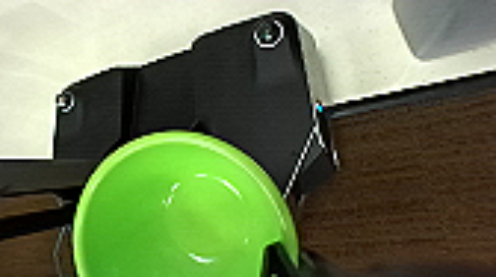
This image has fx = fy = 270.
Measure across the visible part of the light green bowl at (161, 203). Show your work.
Actual size ≈ 11.5 cm
Edges: (81, 203), (284, 203)
Apparent size = 284 - 81 = 203 px
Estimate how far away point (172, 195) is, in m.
0.174
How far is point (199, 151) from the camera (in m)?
0.159
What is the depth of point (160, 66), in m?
0.648
